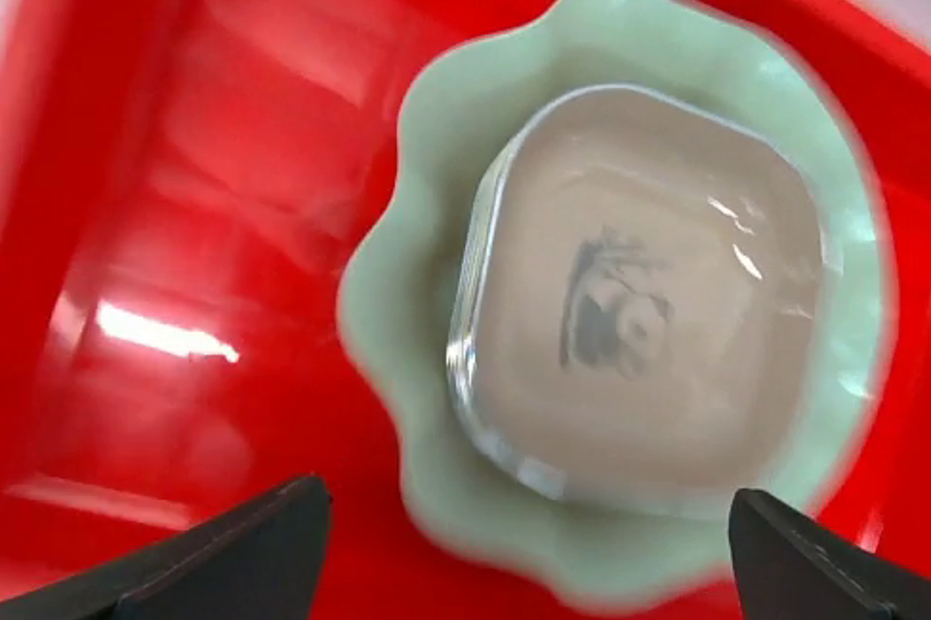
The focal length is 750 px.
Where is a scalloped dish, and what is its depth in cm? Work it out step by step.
Location: (620, 56)
Opposite edges: (528, 574), (720, 17)
Span in the image = sqrt((720 - 528)^2 + (574 - 17)^2) = 589 px
Physical span: about 21.6 cm
Distance = focal length * physical span / span in the image = 750 * 21.6 / 589 = 27.5 cm
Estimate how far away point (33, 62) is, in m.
0.198
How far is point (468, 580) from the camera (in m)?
0.303
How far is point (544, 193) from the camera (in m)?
0.287
